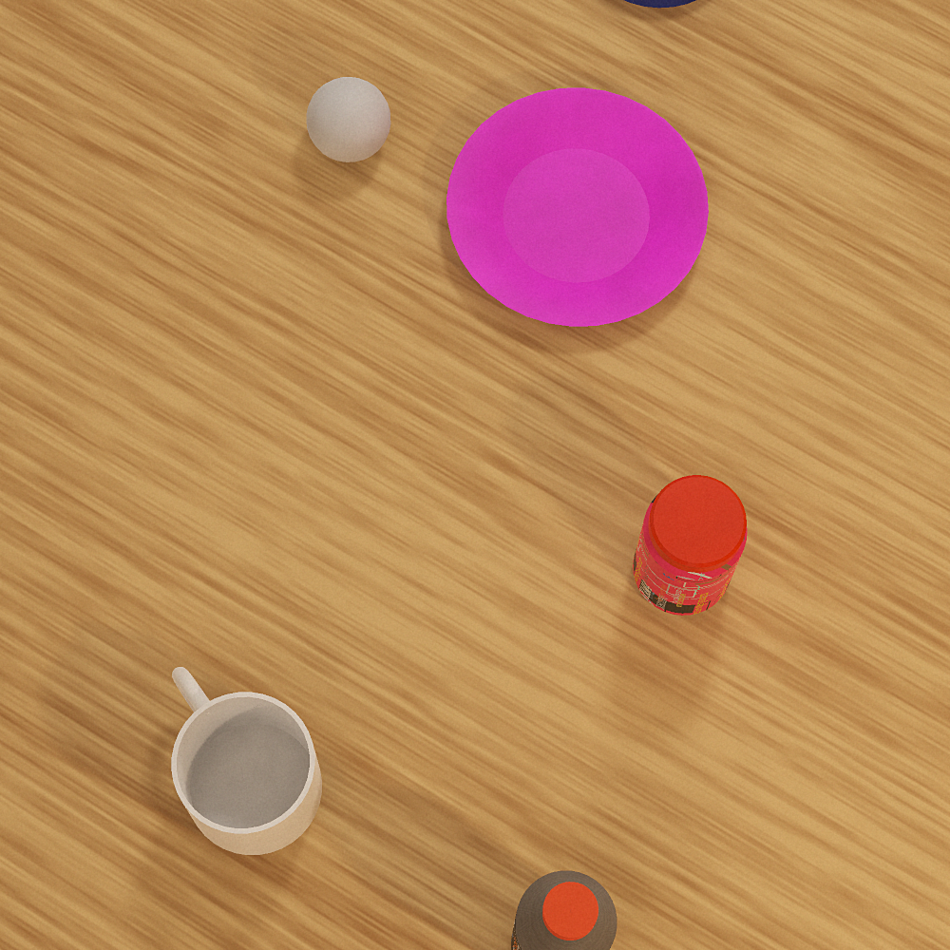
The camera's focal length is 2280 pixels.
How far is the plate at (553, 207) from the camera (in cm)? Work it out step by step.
True size ~ 17.3 cm
Opposite edges: (448, 213), (707, 200)
Size in pixels = sqrt((707 - 448)**2 + (213 - 200)**2) = 259 px
Distance from the camera = focal length * true size / size in pixels = 2280 * 17.3 / 259 = 152.3 cm
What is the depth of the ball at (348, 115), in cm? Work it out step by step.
True size ~ 5.5 cm
Opposite edges: (348, 77), (348, 161)
Size in pixels = 161 - 77 = 84 px
Distance from the camera = focal length * true size / size in pixels = 2280 * 5.5 / 84 = 149.3 cm
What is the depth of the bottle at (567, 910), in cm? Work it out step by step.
True size ~ 5.5 cm
Opposite edges: (517, 910), (615, 910)
Size in pixels = 615 - 517 = 98 px
Distance from the camera = focal length * true size / size in pixels = 2280 * 5.5 / 98 = 128.0 cm
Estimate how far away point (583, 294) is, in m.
1.514
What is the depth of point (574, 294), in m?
1.514
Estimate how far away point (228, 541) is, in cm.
146.8
